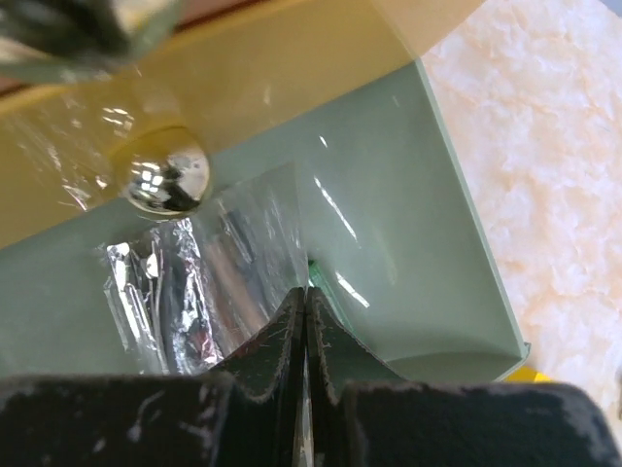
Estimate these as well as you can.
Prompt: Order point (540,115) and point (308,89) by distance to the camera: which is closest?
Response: point (308,89)

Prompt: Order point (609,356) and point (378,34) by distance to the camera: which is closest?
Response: point (378,34)

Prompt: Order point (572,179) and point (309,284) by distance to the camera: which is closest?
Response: point (309,284)

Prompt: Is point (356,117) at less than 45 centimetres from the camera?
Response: yes

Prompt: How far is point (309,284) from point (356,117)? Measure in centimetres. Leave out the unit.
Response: 8.5

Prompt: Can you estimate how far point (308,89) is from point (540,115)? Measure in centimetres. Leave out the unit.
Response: 23.0

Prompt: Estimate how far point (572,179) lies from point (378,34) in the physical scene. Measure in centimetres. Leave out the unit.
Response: 24.3

